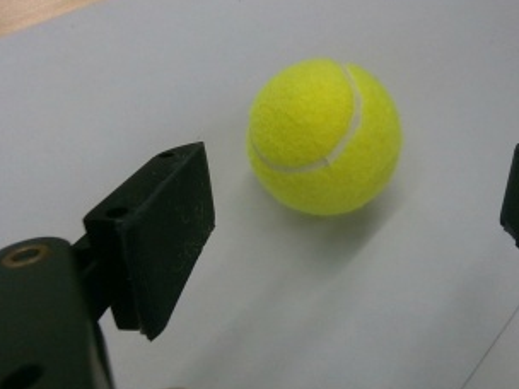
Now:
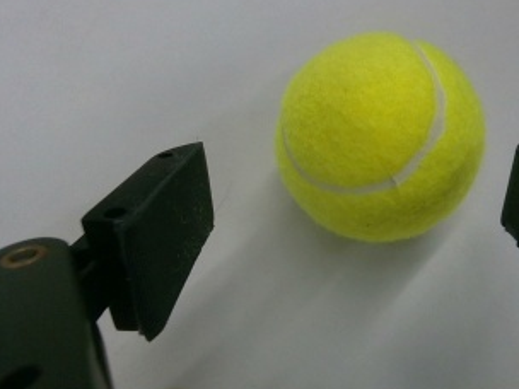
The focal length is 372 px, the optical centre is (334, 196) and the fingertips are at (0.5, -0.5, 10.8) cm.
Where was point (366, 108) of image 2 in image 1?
[303, 109]
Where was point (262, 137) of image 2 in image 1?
[240, 145]
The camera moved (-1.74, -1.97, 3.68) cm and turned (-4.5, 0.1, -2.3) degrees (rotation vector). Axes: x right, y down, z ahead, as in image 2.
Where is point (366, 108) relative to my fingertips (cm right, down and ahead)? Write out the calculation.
Same point in image 1: (303, 109)
Lens distortion: small
Without the rotation = (303, 109) rotated by (4.5, -0.1, 2.3) degrees = (306, 76)
Shift in x = 306 - 366 = -60 px
Pixels from centre = 306 - 334 = -28 px
Depth = (focal length · move right - pixels from centre · move ahead) / shift = (372 · (-1.74) - (-28) · 3.68) / (-60) = (-647.28 - (-103.04)) / (-60) = -544.24 / (-60) = 9.1 cm
Right of the camera = (x - centre x) · depth / focal length = (366 - 334) · 9.1 / 372 = 0.8 cm
Down from the camera = (y - centre y) · depth / focal length = (108 - 196) · 9.1 / 372 = -2.2 cm
From the fingertips = (right, down, depth) - fingertips = (0.8, -2.2, 9.1) - (0.5, -0.5, 10.8) = (0.3, -1.7, -1.7) cm
Between the fingers? no
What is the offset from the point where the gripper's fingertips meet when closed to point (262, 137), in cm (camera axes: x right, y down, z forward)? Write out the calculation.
Same point in image 1: (240, 145)
Lens distortion: small
Without the rotation = (240, 145) rotated by (4.5, -0.1, 2.3) degrees = (241, 111)
Shift in y = 111 - 137 = -26 px
Pixels from centre = 111 - 196 = -85 px
Depth = (focal length · move down - pixels from centre · move ahead) / shift = (372 · (-1.97) - (-85) · 3.68) / (-26) = (-732.84 - (-312.8)) / (-26) = -420.04 / (-26) = 16.2 cm
Right of the camera = (x - centre x) · depth / focal length = (262 - 334) · 16.2 / 372 = -3.1 cm
Down from the camera = (y - centre y) · depth / focal length = (137 - 196) · 16.2 / 372 = -2.6 cm
From the fingertips = (right, down, depth) - fingertips = (-3.1, -2.6, 16.2) - (0.5, -0.5, 10.8) = (-3.6, -2.1, 5.4) cm
Between the fingers? no
